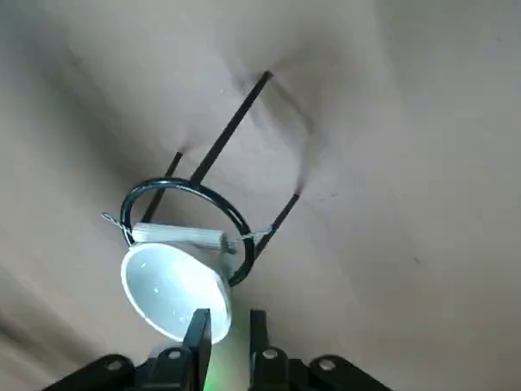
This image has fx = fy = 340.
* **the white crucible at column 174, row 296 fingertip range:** 4.4 centimeters
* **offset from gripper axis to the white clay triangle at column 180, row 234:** left by 2.7 centimeters, up by 3.9 centimeters
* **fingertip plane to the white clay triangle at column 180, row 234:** 2.2 centimeters
